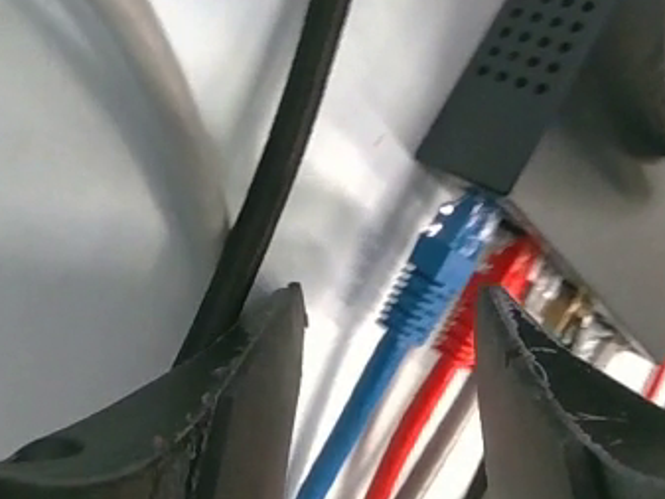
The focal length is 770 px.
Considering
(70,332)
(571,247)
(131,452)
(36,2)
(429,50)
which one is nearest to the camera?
(131,452)

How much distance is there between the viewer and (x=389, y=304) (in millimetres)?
170

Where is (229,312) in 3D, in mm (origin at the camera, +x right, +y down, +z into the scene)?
(-17, 11, 135)

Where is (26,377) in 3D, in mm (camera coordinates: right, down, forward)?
(-46, 19, 120)

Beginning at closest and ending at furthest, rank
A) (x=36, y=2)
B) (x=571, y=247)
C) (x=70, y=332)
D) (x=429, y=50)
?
(x=36, y=2) → (x=70, y=332) → (x=429, y=50) → (x=571, y=247)

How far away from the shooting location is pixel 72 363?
0.409 feet

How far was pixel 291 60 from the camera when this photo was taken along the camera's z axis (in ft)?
0.432

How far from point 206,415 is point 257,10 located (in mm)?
66

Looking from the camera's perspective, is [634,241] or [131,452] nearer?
[131,452]

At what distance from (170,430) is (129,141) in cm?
4.9

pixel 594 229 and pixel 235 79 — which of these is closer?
pixel 235 79

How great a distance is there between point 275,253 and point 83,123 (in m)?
0.049

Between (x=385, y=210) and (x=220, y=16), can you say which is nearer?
(x=220, y=16)

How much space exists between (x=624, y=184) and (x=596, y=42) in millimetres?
50

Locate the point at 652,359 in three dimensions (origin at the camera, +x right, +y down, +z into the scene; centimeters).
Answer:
(11.3, 3.9, 26.6)

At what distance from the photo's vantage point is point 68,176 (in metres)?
0.111

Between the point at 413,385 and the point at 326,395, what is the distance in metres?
0.034

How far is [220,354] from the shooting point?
10.9cm

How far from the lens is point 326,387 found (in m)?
0.177

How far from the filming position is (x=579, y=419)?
8.3cm

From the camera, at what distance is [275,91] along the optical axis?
13.2cm

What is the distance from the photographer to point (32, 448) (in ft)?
0.261
